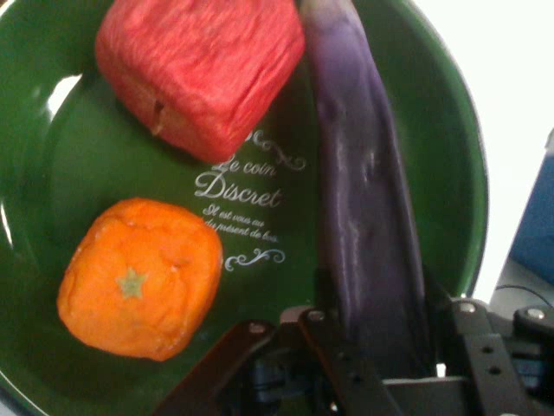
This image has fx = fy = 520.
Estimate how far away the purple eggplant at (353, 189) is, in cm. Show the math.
Physical size ≈ 2.8 cm
Edges: (321, 193), (405, 183)
Size in the image = √((405 - 321)² + (193 - 183)²) = 85 px
Distance from the camera = focal length × physical size / size in the image = 520 × 2.8 / 85 = 17.1 cm
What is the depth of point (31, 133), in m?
0.222
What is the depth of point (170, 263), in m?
0.187
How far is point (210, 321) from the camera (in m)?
0.235
